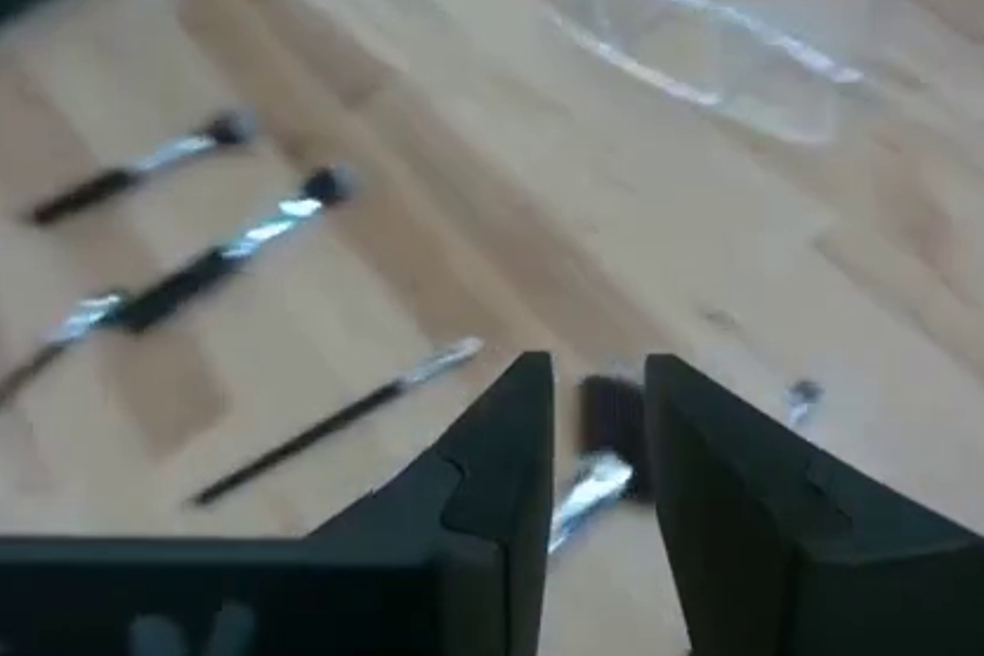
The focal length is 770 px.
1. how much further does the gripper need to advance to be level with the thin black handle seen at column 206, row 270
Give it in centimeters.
26.1 centimetres in the pointing direction.
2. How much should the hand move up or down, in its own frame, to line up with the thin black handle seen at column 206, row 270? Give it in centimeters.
Shift 9.2 centimetres down.
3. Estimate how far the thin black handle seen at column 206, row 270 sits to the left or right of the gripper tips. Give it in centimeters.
My estimate is 17.3 centimetres to the left.
